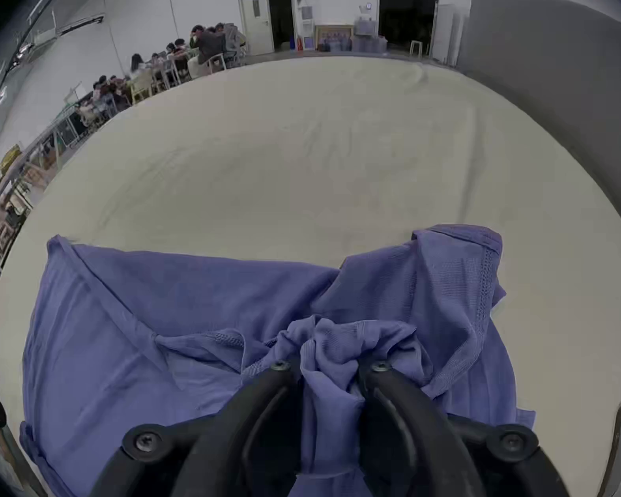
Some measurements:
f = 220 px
The camera is separated from the spot at pixel (418,89) by 41 centimetres.
From the viewpoint of this photo, the spot at pixel (467,94) is 42 centimetres away.
Subtracting the depth of the spot at pixel (513,149) from that of the spot at pixel (372,82) gives 18 centimetres.
Measured in 3D, the distance from the spot at pixel (467,94) to the spot at pixel (436,92) is 14 centimetres.
By my estimate, the spot at pixel (436,92) is 40 centimetres from the camera.
From where the picture was taken, the spot at pixel (404,71) is about 53 centimetres away.
